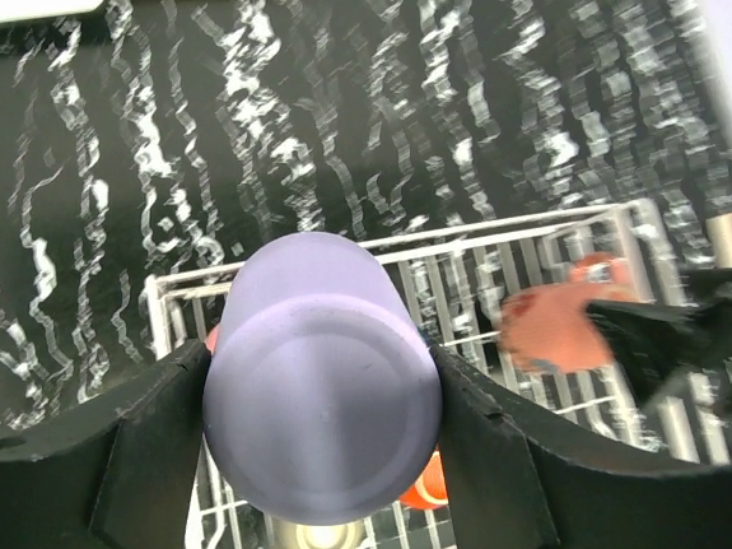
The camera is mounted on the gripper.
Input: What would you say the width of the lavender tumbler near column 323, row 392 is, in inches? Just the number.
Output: 2
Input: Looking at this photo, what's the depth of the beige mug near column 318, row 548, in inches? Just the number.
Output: 13
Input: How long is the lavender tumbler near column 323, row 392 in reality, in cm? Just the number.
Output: 8
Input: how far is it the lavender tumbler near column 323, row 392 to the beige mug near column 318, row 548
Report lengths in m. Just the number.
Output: 0.27
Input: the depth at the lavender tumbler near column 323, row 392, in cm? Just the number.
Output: 12
